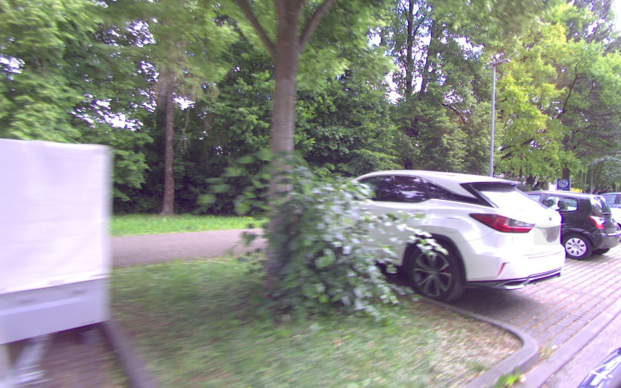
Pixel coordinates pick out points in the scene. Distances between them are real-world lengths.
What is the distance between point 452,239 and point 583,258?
550 centimetres

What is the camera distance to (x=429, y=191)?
188 inches

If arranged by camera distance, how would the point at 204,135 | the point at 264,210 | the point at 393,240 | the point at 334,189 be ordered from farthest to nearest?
1. the point at 204,135
2. the point at 393,240
3. the point at 334,189
4. the point at 264,210

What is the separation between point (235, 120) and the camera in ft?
48.1

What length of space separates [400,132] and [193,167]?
33.4ft

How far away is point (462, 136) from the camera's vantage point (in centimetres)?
1752

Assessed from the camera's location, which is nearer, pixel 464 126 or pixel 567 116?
pixel 464 126

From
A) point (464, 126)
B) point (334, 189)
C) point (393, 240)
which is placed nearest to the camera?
point (334, 189)

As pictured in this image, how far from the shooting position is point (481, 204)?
4.19 metres

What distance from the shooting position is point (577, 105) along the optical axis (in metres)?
25.0

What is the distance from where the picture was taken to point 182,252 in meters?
6.42

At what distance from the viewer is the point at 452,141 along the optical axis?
17411 millimetres

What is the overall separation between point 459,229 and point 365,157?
1086cm

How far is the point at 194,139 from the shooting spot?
1801cm

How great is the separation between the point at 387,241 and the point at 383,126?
12.6m

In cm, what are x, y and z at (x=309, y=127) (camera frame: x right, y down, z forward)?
(-3, -325, 1810)

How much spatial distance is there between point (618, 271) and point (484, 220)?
4.67 m

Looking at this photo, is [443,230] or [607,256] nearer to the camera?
[443,230]

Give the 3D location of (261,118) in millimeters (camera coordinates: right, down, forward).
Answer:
(-2141, -3120, 15517)

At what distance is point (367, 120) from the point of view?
15.8 meters

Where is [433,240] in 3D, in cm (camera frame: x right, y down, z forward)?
(159, 58, 458)

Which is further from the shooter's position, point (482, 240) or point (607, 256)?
point (607, 256)

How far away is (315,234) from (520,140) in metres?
28.4
